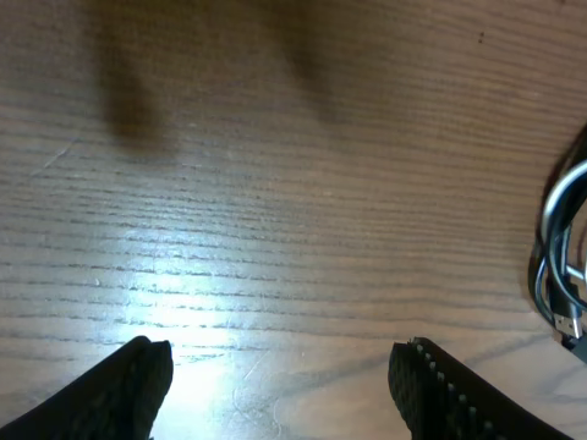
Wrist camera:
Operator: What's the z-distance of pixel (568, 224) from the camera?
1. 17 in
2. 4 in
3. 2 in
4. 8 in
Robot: 4. 8 in
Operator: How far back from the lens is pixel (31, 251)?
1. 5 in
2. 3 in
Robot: 1. 5 in
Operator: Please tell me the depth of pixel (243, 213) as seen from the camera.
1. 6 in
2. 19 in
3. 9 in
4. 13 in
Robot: 1. 6 in
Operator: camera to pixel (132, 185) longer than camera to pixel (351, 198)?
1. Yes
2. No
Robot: 2. No
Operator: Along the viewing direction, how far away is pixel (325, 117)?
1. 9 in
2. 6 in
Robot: 2. 6 in
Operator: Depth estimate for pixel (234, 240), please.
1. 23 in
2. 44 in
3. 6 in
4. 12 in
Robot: 3. 6 in
